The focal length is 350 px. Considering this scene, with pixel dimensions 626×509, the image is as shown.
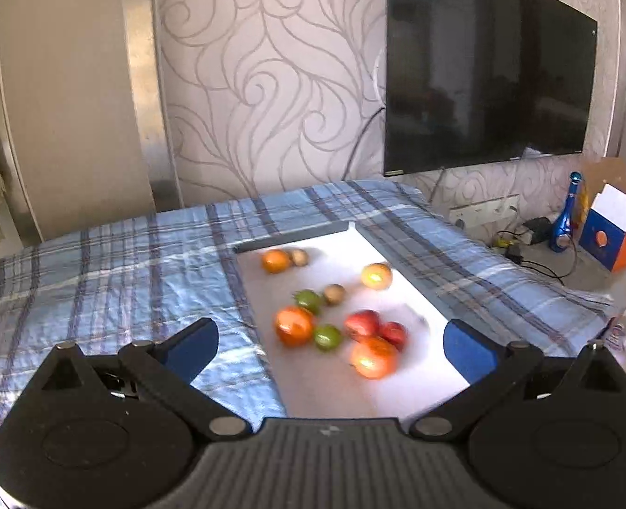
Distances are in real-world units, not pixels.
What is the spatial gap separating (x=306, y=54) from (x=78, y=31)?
47.5 centimetres

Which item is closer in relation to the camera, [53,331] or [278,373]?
[278,373]

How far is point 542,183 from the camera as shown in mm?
1123

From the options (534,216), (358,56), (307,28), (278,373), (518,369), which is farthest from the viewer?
(534,216)

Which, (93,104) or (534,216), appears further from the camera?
(534,216)

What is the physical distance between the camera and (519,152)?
35.07 inches

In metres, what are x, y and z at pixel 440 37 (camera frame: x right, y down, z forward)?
(0.278, -0.480, 0.627)

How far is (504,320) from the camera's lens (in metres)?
0.35

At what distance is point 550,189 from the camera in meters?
1.16

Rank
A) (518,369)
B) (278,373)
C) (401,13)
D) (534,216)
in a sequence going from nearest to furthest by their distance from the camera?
(518,369) < (278,373) < (401,13) < (534,216)

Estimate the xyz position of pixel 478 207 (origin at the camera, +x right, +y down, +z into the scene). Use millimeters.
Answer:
(535, -149, 1040)

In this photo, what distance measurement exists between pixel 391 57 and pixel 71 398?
744 mm

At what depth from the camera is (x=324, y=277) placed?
1.451ft

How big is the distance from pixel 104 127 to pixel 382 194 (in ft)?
1.81

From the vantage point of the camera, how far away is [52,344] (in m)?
0.34

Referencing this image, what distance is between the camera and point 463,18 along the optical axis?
616mm

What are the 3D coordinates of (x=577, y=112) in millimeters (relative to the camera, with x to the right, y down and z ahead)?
(935, -498, 900)

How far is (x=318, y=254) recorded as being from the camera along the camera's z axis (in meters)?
0.48

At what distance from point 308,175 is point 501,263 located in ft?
1.62

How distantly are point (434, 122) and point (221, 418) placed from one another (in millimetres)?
814

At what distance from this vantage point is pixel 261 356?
340 millimetres

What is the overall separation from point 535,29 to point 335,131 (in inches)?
26.53

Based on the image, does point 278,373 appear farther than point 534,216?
No
